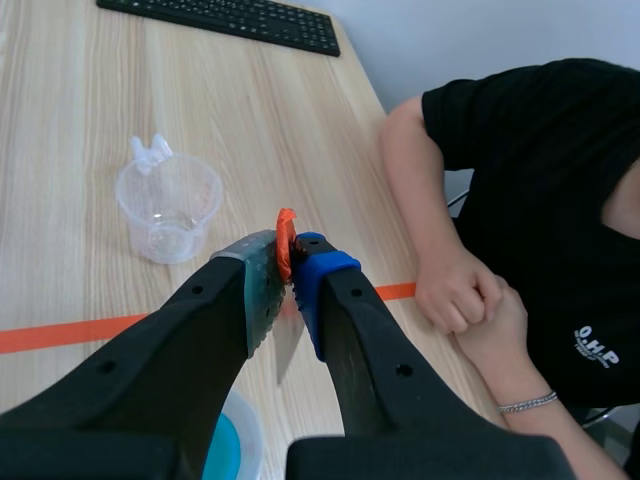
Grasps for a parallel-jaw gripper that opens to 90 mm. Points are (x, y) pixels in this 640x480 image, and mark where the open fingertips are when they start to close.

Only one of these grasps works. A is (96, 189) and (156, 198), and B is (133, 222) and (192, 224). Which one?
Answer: A

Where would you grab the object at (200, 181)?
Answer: [[177, 221], [192, 264]]

